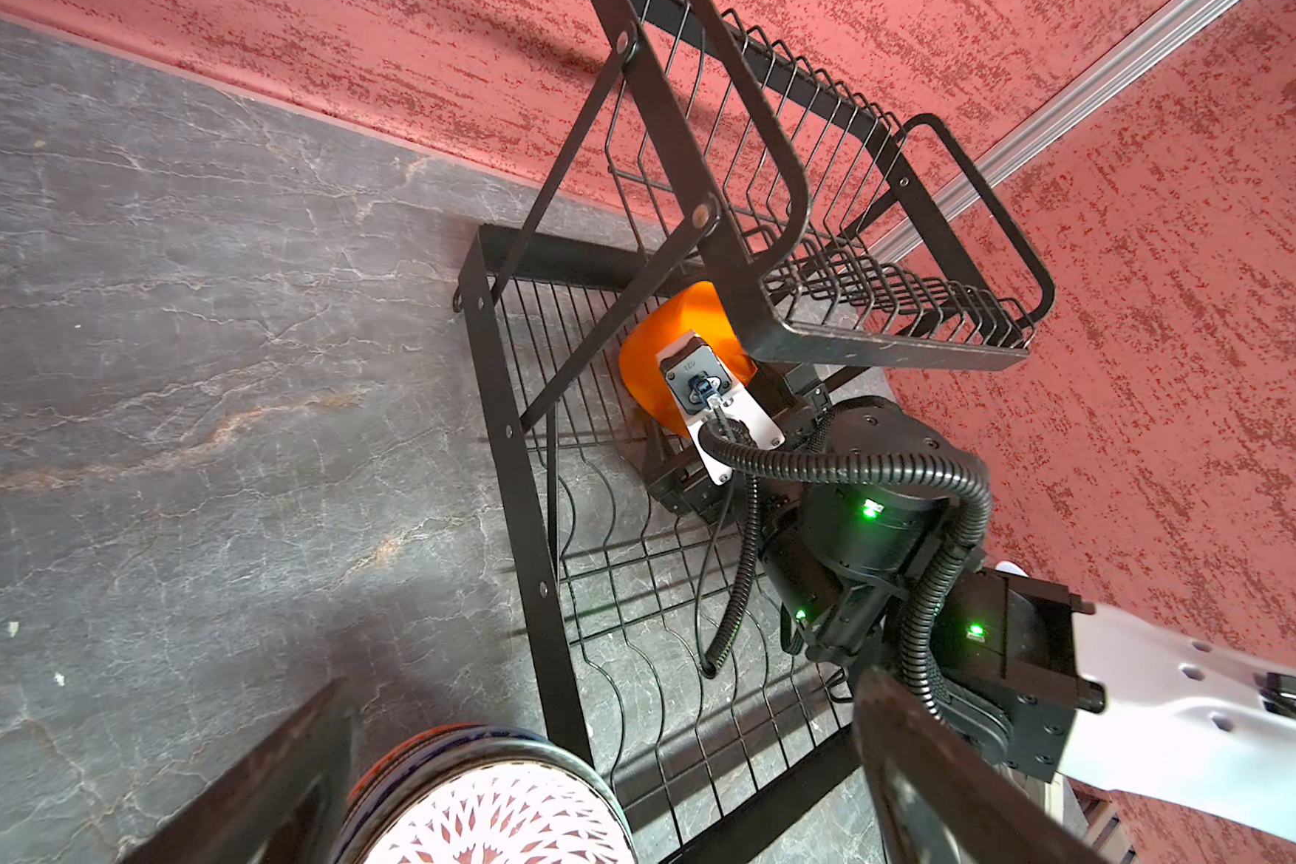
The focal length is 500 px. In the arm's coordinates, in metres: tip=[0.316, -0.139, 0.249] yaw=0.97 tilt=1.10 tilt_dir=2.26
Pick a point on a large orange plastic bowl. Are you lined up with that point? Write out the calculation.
Large orange plastic bowl: at (694, 311)
Where the gripper would land if lowered vertically: (413, 735)
Offset right in the picture ≈ 0.157 m
Offset up in the picture ≈ 0.275 m
Picture right, in the arm's axes = (cos(yaw), sin(yaw)) = (cos(0.97), sin(0.97)) = (0.565, 0.825)
Picture up, in the arm's axes = (-sin(yaw), cos(yaw)) = (-0.825, 0.565)
Move = offset right × picture right + offset up × picture up = 0.157 × (0.565, 0.825) + 0.275 × (-0.825, 0.565) = (-0.138, 0.285) m
Goal = tip + move = (0.316, -0.139) + (-0.138, 0.285) = (0.178, 0.146) m
Length of the move = √((-0.138)² + 0.285²) = 0.317 m
Lined up (within 0.02 m)? 0.317 ≥ 0.02, so no
